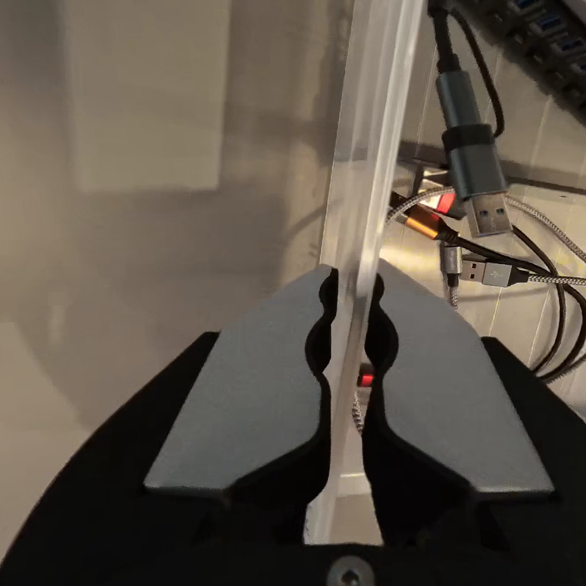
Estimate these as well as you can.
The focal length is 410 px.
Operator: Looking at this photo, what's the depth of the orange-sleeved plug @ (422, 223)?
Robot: Seen from the camera, the orange-sleeved plug @ (422, 223) lies at a depth of 0.199 meters.
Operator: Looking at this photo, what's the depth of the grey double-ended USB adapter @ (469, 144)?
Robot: Seen from the camera, the grey double-ended USB adapter @ (469, 144) lies at a depth of 0.150 meters.
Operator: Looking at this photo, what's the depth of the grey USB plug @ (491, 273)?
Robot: Seen from the camera, the grey USB plug @ (491, 273) lies at a depth of 0.208 meters.
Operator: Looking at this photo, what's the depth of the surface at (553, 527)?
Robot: Seen from the camera, the surface at (553, 527) lies at a depth of 0.053 meters.
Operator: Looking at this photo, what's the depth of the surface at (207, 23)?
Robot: Seen from the camera, the surface at (207, 23) lies at a depth of 0.172 meters.
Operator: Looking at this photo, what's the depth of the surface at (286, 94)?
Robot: Seen from the camera, the surface at (286, 94) lies at a depth of 0.182 meters.
